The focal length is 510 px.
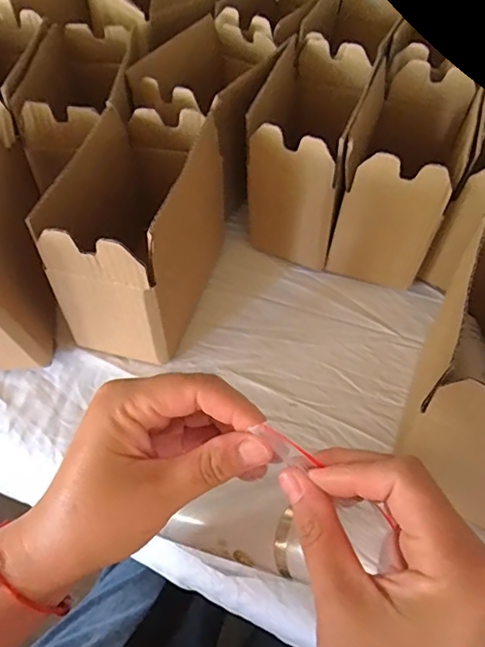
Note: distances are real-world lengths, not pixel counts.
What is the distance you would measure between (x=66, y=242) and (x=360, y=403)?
29.9cm

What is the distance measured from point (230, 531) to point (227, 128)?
448 millimetres

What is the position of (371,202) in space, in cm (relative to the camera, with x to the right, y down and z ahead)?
(12.7, -12.0, 50.6)

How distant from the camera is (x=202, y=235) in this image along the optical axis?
54.9 centimetres

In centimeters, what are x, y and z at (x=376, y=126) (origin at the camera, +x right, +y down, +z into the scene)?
(16.4, -24.2, 62.9)

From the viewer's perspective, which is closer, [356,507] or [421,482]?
[421,482]

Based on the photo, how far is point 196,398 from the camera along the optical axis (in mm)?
227

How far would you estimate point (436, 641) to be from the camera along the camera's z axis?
17.5 cm

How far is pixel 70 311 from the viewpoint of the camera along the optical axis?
0.473m

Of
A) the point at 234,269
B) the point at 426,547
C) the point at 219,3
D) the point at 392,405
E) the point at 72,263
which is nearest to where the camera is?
the point at 426,547

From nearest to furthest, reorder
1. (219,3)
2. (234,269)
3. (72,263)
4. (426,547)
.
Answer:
(426,547) → (72,263) → (234,269) → (219,3)

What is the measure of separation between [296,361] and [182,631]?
0.297 metres

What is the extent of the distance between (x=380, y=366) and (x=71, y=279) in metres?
0.310

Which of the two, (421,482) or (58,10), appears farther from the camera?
(58,10)

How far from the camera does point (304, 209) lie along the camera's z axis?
540mm

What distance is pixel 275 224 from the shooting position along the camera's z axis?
587 mm

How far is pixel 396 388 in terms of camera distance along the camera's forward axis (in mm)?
501

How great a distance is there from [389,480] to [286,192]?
394 millimetres

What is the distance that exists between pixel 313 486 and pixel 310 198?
1.203ft

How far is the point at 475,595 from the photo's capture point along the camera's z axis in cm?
17.5

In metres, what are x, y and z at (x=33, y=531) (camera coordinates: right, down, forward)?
(-0.096, 0.095, 0.235)

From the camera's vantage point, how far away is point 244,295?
581 mm

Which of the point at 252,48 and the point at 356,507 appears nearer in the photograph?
the point at 356,507
